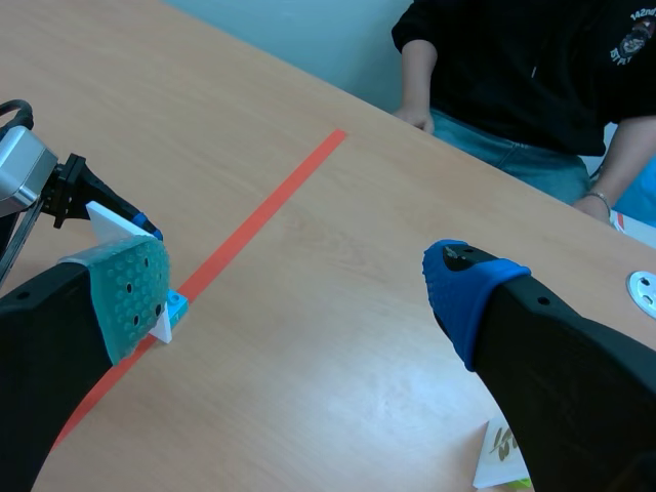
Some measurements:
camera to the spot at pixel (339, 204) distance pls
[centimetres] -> The spot at pixel (339, 204) sits about 48.9 centimetres away.
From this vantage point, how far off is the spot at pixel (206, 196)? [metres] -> The spot at pixel (206, 196) sits about 0.454 metres away.
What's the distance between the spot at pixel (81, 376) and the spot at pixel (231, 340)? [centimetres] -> Close to 27.7 centimetres.
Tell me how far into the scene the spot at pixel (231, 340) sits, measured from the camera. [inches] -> The depth is 14.2 inches.
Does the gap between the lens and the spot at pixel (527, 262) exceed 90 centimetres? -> no
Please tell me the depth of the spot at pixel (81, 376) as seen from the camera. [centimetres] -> The depth is 9.3 centimetres.
